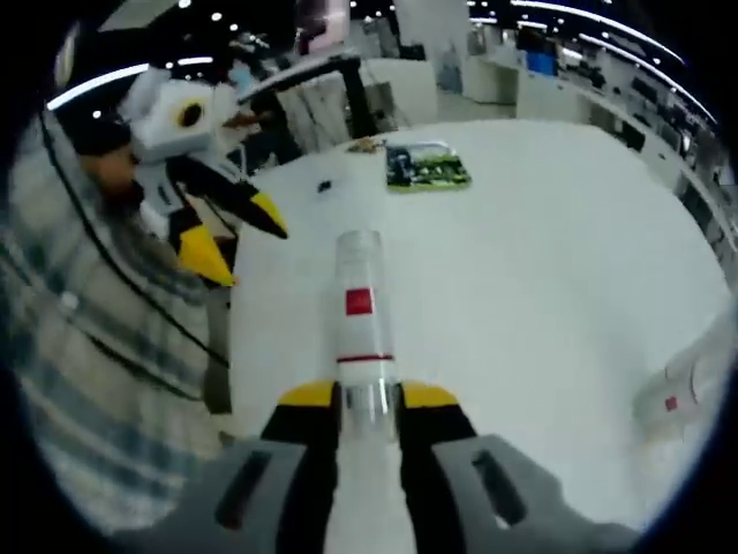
The red label seen at <359, 312> — depth? (in millimeters)
=> 118 mm
Point <303, 337> — depth? (in millimeters)
=> 203 mm
Point <502, 176> — depth? (in millimeters)
=> 297 mm
Point <233, 305> — depth? (in millimeters)
=> 237 mm
Point <543, 251> — depth? (in millimeters)
=> 212 mm
Point <353, 206> — depth? (in millimeters)
=> 298 mm
